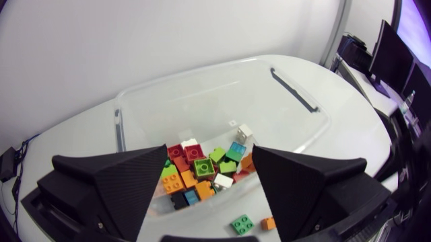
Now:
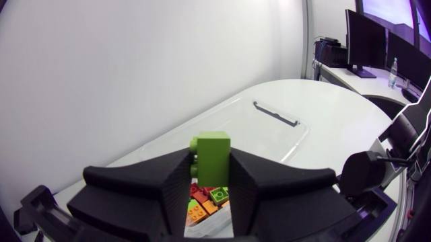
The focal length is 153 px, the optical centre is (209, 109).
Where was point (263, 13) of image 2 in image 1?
out of view
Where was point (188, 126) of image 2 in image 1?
[186, 74]
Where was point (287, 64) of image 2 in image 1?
[308, 46]
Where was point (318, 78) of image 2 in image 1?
[334, 71]
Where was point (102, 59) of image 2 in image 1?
out of view
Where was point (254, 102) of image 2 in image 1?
[272, 69]
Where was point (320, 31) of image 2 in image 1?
[349, 29]
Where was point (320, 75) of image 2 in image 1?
[337, 70]
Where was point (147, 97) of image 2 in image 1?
[149, 38]
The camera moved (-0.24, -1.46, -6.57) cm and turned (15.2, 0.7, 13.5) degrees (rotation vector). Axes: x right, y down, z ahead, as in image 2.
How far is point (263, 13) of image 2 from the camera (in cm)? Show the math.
In image 1: out of view, so can't triangulate
Depth by eye ≈ 72.2 cm
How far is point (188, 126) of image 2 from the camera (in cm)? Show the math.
In image 1: (186, 74)
Lens distortion: small
With the camera's turn undone = (186, 74) rotated by (-15.2, -0.7, -13.5) degrees = (182, 121)
Disparity in x = 182 - 188 = -6 px, too small to triangulate
Depth by eye ≈ 29.8 cm
